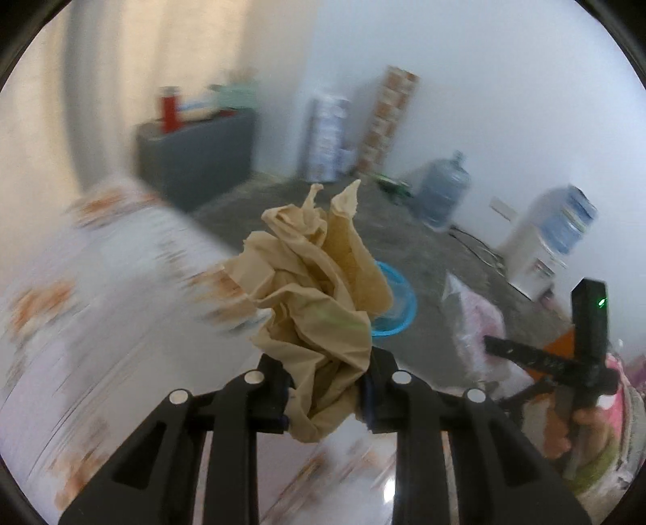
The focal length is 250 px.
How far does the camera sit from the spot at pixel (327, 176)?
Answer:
The spot at pixel (327, 176) lies at roughly 127 cm from the camera.
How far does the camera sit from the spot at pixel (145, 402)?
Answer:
The spot at pixel (145, 402) lies at roughly 15 cm from the camera.
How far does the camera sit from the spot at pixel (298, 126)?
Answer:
The spot at pixel (298, 126) lies at roughly 104 cm from the camera.
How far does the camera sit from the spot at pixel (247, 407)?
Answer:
The spot at pixel (247, 407) lies at roughly 7 cm from the camera.
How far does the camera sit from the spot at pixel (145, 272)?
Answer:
The spot at pixel (145, 272) lies at roughly 23 cm from the camera.
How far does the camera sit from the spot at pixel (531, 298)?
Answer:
The spot at pixel (531, 298) lies at roughly 105 cm from the camera.
